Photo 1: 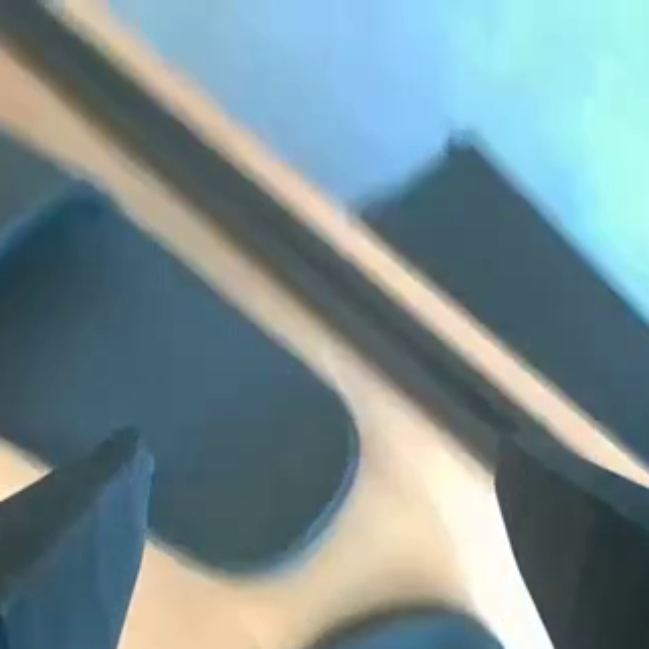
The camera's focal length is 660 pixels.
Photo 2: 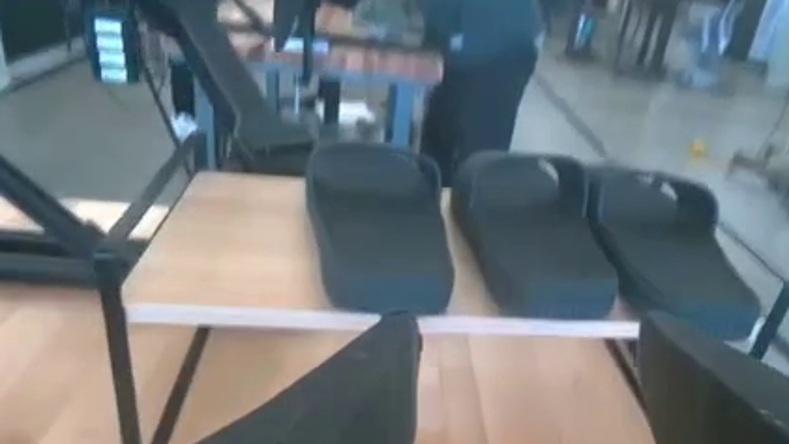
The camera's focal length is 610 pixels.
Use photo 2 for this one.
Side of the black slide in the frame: right.
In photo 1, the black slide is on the left.
